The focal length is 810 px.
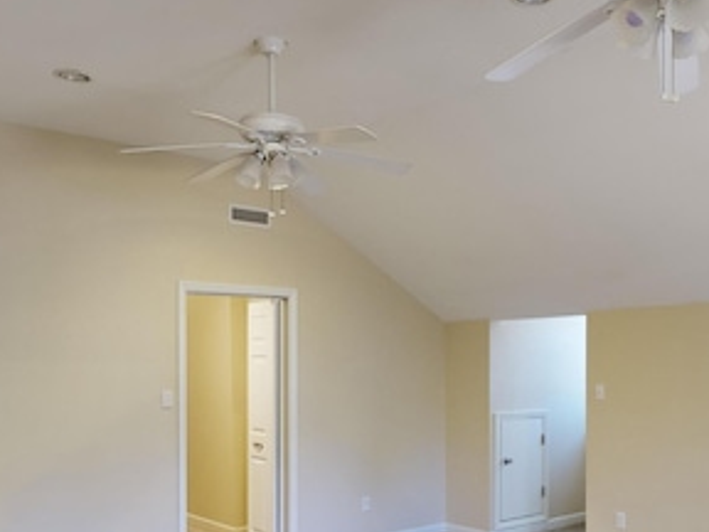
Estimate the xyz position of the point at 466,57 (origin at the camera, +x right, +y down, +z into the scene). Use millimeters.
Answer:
(502, -891, 3618)

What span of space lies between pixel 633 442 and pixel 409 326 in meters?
2.24

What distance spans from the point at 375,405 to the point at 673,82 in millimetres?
4898

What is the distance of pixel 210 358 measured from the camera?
24.9ft

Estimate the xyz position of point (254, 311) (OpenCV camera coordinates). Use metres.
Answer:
(-0.74, 0.37, 6.49)

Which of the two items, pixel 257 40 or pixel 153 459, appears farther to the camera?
pixel 153 459

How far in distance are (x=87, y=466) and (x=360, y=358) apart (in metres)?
2.20

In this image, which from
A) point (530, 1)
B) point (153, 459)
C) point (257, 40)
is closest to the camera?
point (530, 1)

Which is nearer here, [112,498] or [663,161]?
[663,161]

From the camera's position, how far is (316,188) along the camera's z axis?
4.23 meters

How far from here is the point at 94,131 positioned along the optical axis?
5.37 m

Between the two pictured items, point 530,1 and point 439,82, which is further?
point 439,82

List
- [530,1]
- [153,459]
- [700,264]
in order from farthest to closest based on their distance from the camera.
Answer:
[153,459] > [700,264] > [530,1]

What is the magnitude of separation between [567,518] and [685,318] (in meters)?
2.77

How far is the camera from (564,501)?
23.3 feet

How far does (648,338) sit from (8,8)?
4.09 metres

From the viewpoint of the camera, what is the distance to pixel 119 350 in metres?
5.51

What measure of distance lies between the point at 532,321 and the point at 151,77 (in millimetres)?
4035

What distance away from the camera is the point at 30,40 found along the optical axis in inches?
150

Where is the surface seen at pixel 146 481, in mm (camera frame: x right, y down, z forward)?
(-1341, 1434, 5513)

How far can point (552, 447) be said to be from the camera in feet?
23.2

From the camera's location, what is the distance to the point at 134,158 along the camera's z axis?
5701mm

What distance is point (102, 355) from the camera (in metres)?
5.45
